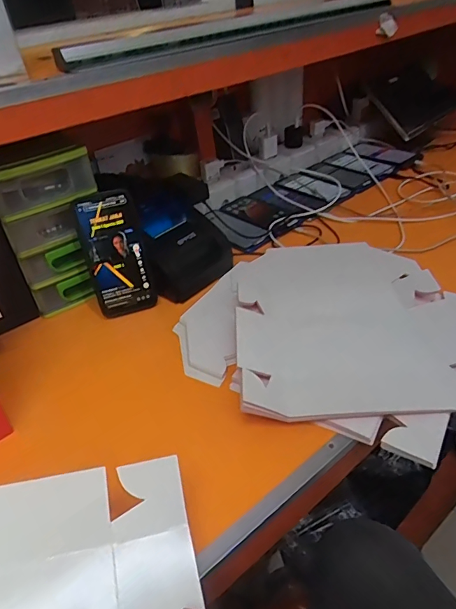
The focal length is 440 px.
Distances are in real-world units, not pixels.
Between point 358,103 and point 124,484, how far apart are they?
1083 mm

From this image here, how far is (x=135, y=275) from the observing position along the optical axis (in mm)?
629

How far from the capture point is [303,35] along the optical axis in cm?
66.1

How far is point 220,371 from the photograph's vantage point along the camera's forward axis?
528mm

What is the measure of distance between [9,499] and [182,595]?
149 millimetres

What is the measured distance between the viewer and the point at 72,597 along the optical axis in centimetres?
31.1

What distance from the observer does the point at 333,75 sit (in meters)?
1.003

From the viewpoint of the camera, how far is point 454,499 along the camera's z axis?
1.202 metres

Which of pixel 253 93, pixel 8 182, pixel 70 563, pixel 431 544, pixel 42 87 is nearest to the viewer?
pixel 70 563

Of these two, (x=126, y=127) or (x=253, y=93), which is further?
(x=253, y=93)

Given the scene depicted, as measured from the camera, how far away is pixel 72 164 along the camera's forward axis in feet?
1.907

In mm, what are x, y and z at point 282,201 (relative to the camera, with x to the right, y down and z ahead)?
(109, -207, 879)

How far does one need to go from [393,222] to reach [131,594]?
26.89 inches

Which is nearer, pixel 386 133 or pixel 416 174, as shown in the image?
pixel 416 174

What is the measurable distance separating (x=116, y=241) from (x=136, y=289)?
0.075 meters

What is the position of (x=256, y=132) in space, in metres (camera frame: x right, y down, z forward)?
(0.065, -0.393, 0.997)

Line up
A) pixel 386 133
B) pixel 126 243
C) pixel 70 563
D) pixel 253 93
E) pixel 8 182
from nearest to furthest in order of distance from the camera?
pixel 70 563 → pixel 8 182 → pixel 126 243 → pixel 253 93 → pixel 386 133

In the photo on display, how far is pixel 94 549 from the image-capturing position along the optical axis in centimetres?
32.8

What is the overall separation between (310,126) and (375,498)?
0.878 m

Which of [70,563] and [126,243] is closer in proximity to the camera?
[70,563]

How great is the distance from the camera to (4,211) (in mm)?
552

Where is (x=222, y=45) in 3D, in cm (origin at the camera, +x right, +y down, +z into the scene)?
(-0.8, -35.6, 60.1)

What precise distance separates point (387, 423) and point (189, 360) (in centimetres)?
24.2
